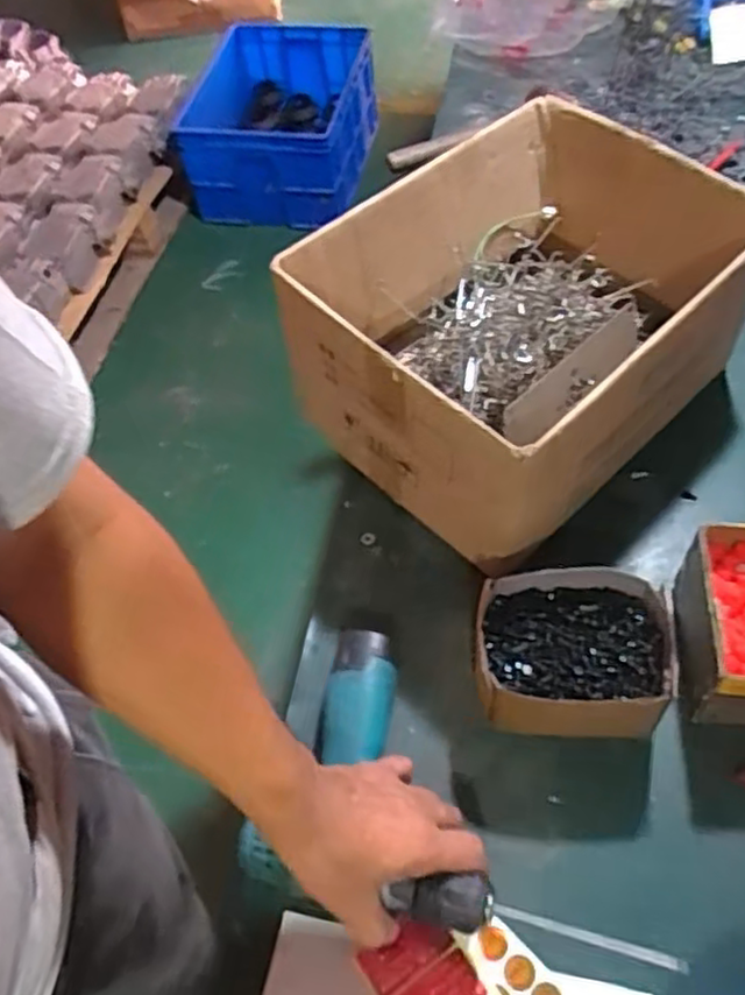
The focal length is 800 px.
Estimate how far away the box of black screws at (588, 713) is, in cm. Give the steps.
Edge pixels: (474, 652), (676, 652)
Actual size: about 16.3 cm
Size in the image = 676 - 474 = 202 px
Distance from the camera = focal length * actual size / size in the image = 800 * 16.3 / 202 = 64.6 cm
